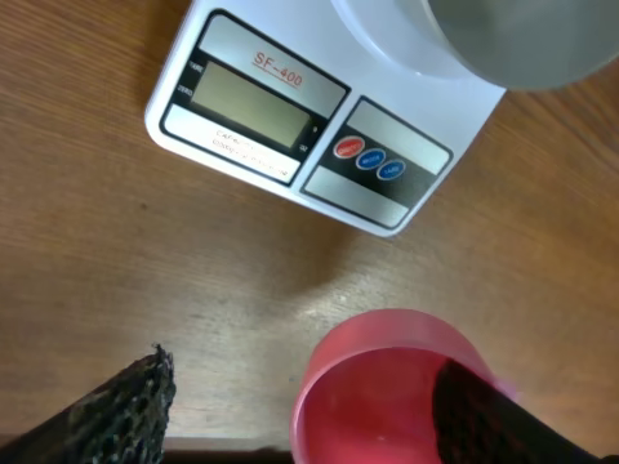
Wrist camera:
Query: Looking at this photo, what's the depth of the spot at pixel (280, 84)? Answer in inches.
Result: 7.1 in
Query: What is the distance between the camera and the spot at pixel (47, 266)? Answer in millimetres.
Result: 204 mm
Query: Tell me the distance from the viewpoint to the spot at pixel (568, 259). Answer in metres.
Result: 0.343 m
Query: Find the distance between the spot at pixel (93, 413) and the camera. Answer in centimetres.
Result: 6.8 cm
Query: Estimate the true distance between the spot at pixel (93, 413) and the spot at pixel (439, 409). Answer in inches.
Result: 3.0 in
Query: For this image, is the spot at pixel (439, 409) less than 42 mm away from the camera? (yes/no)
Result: no
